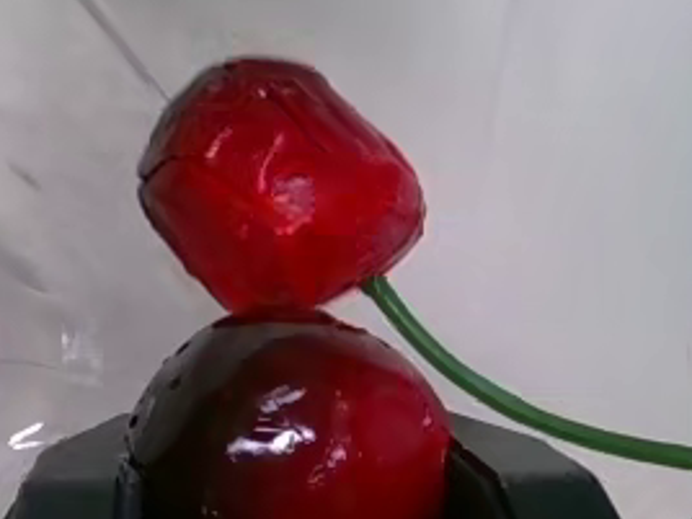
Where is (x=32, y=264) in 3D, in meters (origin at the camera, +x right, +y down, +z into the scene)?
(-0.067, 0.001, 0.207)

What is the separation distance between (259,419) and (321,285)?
2.6cm

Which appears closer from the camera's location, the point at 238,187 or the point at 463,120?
the point at 238,187

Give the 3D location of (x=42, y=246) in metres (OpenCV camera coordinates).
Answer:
(-0.064, -0.003, 0.208)

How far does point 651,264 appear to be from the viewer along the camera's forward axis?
40.9 cm

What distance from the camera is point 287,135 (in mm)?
97

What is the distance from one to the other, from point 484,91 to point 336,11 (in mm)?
68

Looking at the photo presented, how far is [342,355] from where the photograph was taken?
0.084 meters

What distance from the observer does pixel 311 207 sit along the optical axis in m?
0.098

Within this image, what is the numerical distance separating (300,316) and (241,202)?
0.014 meters

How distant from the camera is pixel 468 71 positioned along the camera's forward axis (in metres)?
0.324

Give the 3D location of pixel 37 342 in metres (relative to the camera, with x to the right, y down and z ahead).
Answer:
(-0.066, 0.017, 0.209)

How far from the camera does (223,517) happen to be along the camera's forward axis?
77 mm

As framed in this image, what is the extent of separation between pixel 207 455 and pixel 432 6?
0.830 ft

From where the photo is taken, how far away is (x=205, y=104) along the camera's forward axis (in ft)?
0.321

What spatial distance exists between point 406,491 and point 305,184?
3.2 cm

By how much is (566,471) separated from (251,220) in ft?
0.121

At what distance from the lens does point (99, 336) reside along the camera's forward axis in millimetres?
215

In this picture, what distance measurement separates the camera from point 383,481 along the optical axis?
8.0 centimetres
